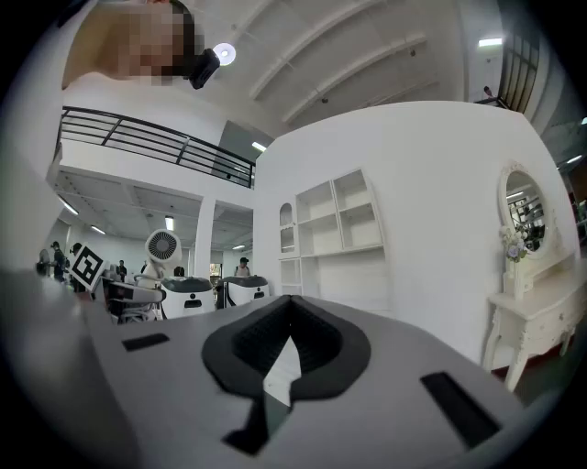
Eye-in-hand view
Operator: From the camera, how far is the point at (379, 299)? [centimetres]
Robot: I'd estimate 96.4 centimetres.
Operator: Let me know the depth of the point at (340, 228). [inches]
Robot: I'd estimate 41.2 inches.
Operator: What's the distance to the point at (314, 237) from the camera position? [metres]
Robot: Its depth is about 1.469 metres.
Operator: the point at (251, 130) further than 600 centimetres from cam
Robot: No.
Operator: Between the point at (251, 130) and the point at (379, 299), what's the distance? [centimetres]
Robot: About 468.3 centimetres.
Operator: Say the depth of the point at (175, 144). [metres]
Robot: Depth: 1.963 metres.
